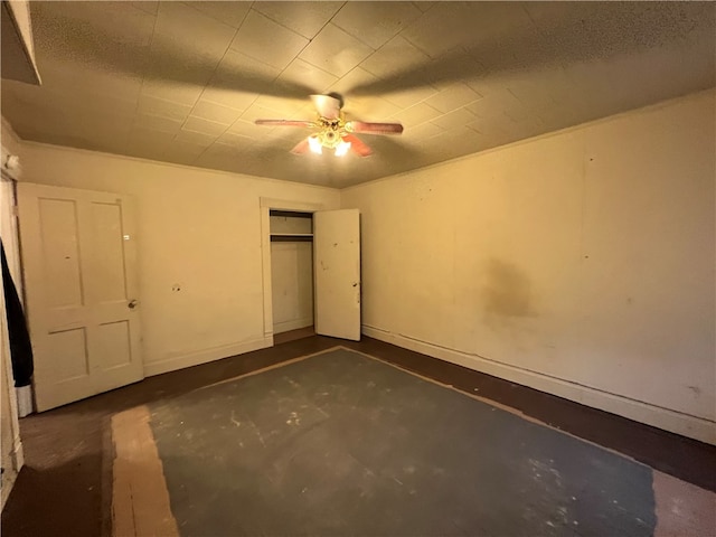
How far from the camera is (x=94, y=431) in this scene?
2295 mm

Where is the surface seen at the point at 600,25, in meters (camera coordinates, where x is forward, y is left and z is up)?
(1.38, -1.12, 1.13)

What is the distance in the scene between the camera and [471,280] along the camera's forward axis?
3.33 m

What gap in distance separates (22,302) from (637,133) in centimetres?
512

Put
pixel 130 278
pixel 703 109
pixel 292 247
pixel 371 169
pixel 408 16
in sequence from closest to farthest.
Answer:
1. pixel 408 16
2. pixel 703 109
3. pixel 130 278
4. pixel 371 169
5. pixel 292 247

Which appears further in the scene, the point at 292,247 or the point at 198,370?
the point at 292,247

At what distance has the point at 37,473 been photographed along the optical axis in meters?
1.85

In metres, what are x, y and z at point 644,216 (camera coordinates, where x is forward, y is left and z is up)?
(2.25, -2.17, 0.39)

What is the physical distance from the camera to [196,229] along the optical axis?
3570 millimetres

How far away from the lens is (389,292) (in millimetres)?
4277

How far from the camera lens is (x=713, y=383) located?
6.69ft

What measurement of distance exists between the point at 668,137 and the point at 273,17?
274cm

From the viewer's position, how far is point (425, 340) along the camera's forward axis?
3857 mm

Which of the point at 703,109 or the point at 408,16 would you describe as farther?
the point at 703,109

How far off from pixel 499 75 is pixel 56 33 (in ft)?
7.44

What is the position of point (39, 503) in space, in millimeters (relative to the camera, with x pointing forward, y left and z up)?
(1637, 1755, -1298)

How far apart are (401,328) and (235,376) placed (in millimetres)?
2172

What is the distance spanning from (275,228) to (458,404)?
3658 mm

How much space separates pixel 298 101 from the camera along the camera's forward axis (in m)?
2.04

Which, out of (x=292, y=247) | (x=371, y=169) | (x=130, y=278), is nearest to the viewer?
(x=130, y=278)

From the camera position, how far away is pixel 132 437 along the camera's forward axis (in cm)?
218

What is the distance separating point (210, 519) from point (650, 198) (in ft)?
11.6

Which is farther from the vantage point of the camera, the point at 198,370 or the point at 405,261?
the point at 405,261
